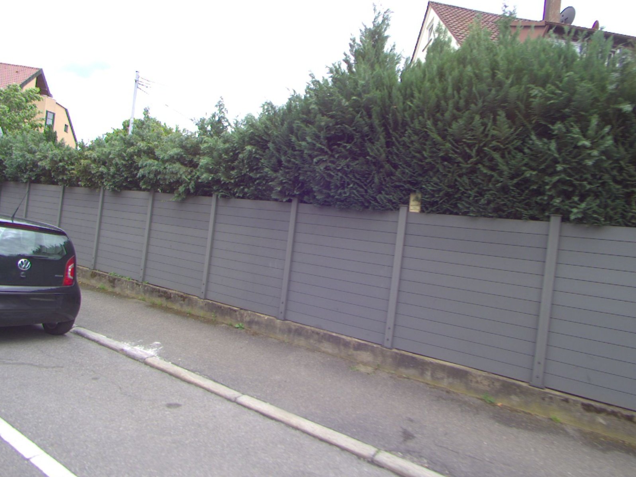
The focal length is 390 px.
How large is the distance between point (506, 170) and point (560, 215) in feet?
2.48

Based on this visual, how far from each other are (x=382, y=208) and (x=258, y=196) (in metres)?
2.37

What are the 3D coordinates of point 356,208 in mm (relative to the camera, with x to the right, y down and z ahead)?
(551, -418, 5662)

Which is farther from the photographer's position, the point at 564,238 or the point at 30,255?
the point at 30,255

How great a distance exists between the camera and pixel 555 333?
4.34 m

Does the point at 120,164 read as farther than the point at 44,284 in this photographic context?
Yes

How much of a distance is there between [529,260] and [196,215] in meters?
5.58

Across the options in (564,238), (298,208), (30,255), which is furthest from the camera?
(298,208)

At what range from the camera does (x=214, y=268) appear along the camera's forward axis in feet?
23.3

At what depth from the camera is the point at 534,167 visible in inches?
176

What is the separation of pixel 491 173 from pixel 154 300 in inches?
252

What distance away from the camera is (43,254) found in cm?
557

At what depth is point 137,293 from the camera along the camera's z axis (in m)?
8.00

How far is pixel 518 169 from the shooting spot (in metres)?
4.49

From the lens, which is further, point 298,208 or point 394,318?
point 298,208

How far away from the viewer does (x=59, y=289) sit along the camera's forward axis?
4989mm

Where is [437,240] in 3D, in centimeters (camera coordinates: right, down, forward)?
(155, 2, 510)

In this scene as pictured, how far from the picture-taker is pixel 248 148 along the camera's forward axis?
630 centimetres

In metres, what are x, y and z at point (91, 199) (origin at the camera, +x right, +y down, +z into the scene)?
(-5.31, -0.88, 9.25)

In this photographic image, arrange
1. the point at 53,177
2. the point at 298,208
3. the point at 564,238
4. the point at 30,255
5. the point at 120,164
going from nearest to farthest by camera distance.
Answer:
the point at 564,238 → the point at 30,255 → the point at 298,208 → the point at 120,164 → the point at 53,177

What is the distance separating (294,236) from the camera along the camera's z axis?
20.4 feet

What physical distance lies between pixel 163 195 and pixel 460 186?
19.0 ft

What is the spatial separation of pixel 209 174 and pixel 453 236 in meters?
4.24
